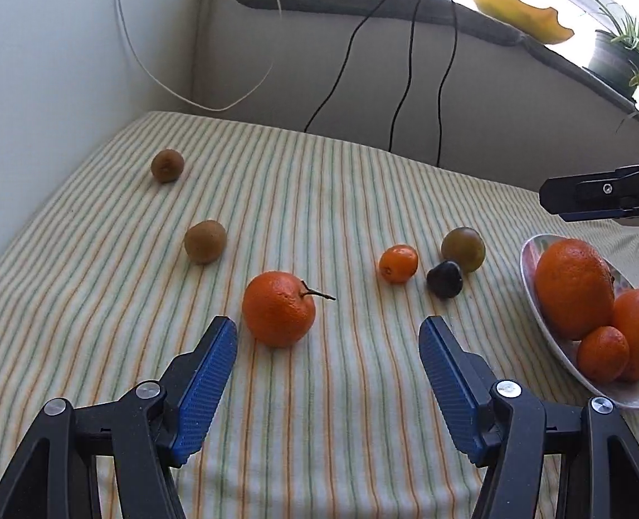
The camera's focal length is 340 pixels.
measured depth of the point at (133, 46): 259 mm.
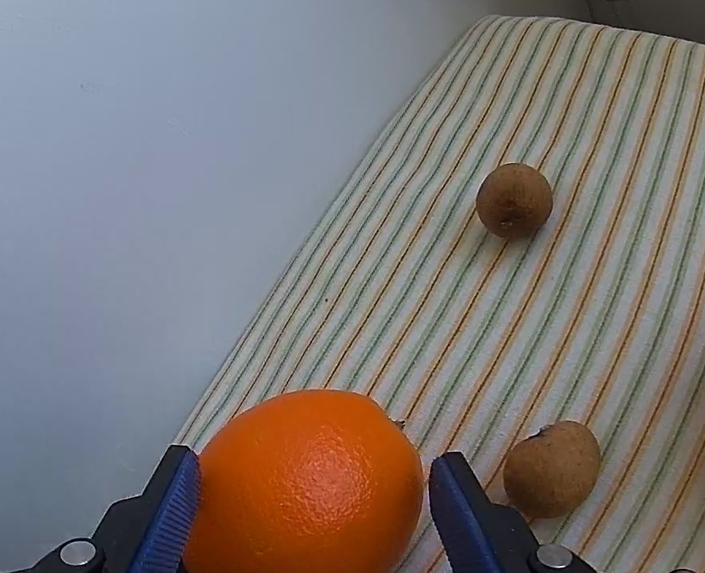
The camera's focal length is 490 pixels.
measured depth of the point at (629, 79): 164 mm.
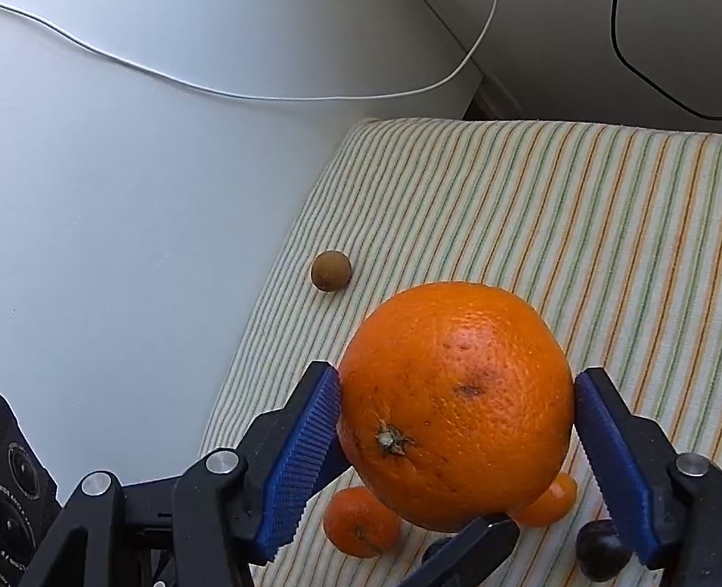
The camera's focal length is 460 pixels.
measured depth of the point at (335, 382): 116 mm.
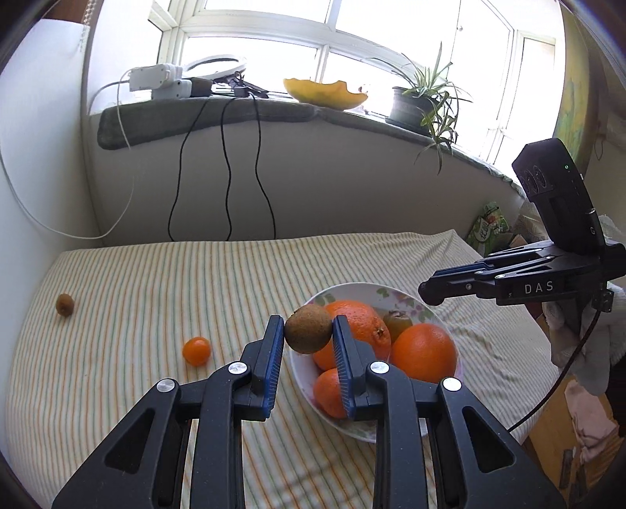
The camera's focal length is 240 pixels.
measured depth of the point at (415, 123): 492 mm.
